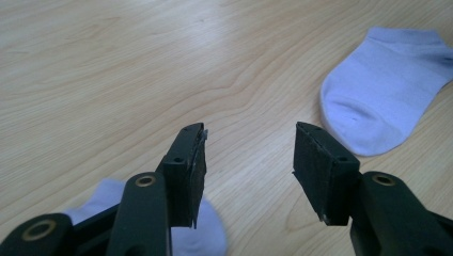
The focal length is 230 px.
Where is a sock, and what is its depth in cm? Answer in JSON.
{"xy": [381, 88], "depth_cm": 21.3}
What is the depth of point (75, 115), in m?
0.195
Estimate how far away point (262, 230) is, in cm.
15.1
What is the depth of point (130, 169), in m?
0.171
